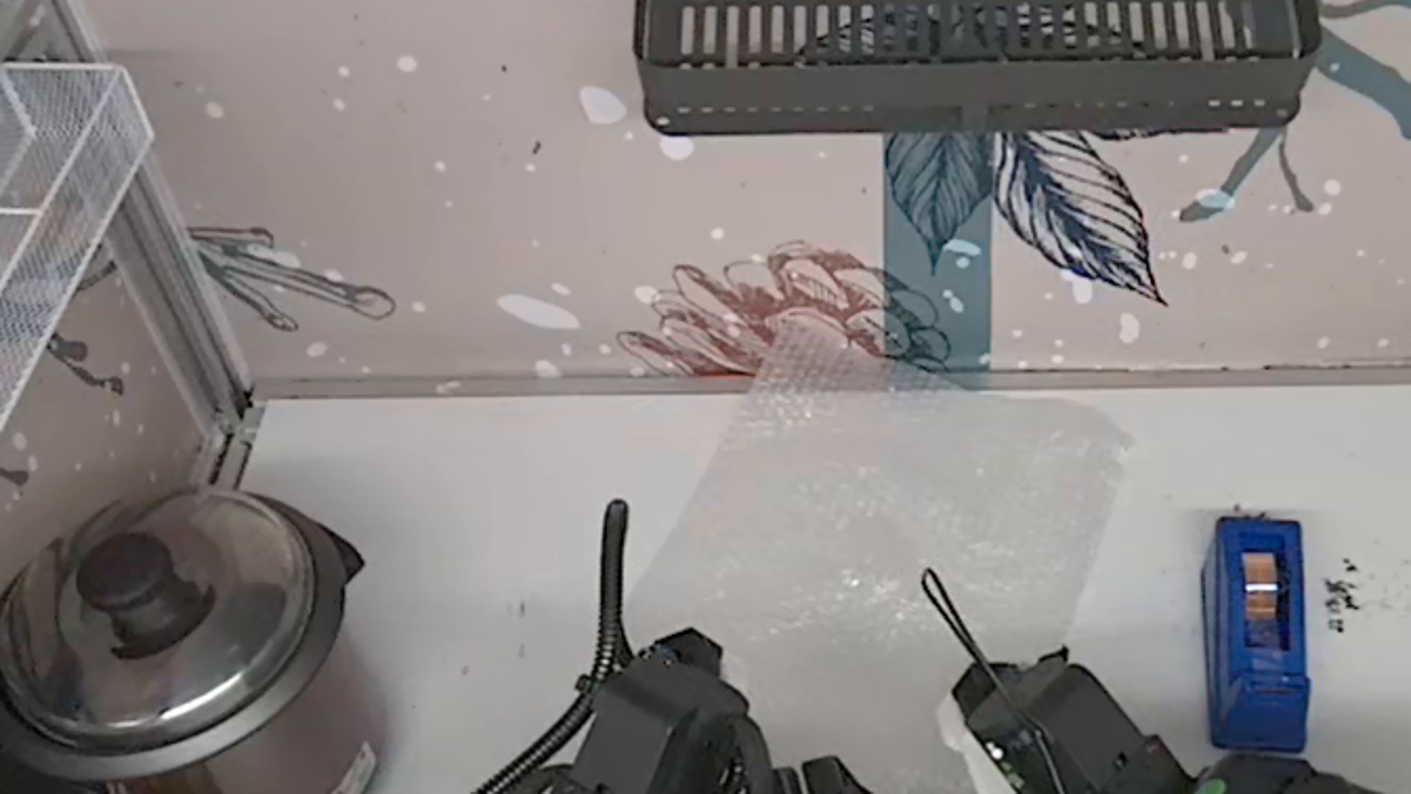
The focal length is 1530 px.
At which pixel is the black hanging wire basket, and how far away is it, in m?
(824, 30), 1.083 m
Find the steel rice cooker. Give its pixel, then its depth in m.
(177, 679), 0.866 m
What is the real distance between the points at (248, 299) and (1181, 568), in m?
0.761
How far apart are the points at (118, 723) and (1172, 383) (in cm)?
81.7
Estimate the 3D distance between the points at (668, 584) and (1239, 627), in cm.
40.7
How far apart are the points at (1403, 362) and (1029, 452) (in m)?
0.347
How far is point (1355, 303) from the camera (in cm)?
123.1
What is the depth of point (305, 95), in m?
1.085
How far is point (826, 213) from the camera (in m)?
1.159
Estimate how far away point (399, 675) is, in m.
1.073
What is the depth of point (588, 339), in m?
1.263
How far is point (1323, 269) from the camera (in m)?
1.210
